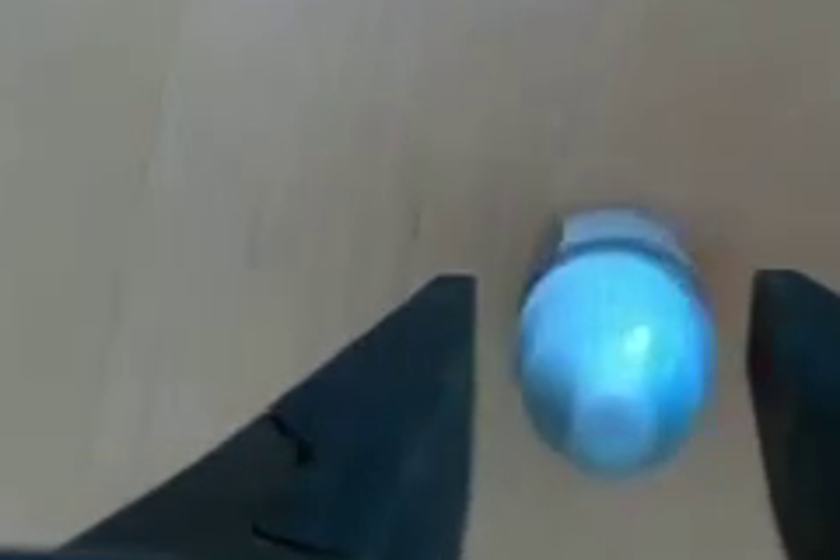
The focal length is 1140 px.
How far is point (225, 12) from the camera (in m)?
0.13
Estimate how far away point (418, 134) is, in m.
0.13
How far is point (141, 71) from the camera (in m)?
0.13
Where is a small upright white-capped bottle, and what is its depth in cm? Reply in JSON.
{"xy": [610, 344], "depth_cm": 9.2}
